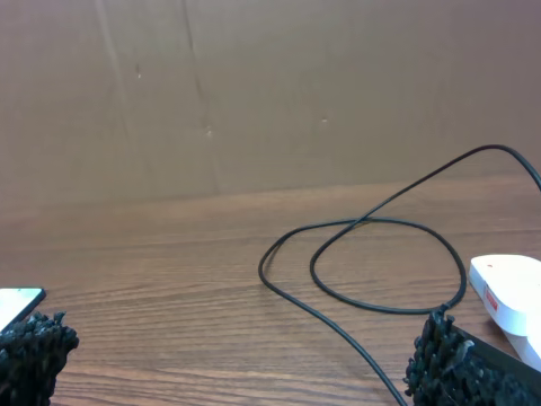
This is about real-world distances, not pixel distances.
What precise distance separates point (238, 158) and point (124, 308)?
31.5cm

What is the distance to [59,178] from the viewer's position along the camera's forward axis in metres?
0.67

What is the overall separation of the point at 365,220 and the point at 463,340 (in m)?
0.44

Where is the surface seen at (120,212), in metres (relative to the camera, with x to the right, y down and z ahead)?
(-0.275, 0.018, 0.648)

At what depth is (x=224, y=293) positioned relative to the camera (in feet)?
1.33

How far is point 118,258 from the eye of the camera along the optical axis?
499 mm

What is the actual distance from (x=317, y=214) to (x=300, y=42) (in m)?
0.26

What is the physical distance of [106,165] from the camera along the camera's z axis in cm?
65.3

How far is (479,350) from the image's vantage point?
0.08 metres

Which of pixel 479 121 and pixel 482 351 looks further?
pixel 479 121

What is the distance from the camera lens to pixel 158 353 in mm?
336

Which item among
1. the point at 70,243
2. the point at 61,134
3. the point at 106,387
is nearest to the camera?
the point at 106,387

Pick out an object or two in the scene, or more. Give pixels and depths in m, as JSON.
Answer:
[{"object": "socket", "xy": [539, 296], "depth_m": 0.280}]

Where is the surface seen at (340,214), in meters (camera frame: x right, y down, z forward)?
(0.099, 0.017, 0.532)

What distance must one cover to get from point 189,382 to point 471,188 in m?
0.47

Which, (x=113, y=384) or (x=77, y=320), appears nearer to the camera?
(x=113, y=384)

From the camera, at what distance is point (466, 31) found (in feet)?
1.69

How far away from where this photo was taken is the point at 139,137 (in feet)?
2.05
